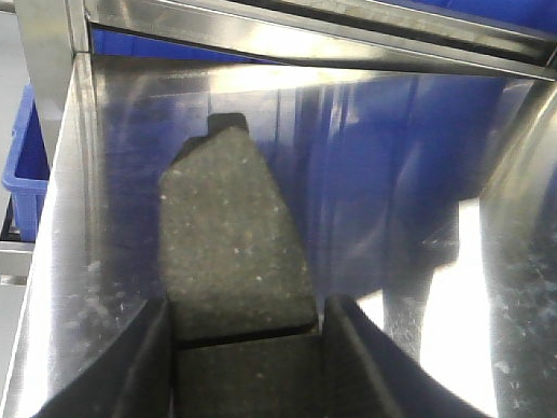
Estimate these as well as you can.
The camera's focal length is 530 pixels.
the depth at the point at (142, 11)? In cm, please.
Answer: 54
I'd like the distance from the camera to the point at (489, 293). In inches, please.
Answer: 17
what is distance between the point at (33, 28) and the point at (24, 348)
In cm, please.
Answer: 34
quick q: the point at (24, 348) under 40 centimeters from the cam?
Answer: yep
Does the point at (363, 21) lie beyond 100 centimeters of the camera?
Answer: nope
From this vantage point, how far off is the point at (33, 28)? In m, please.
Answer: 0.52
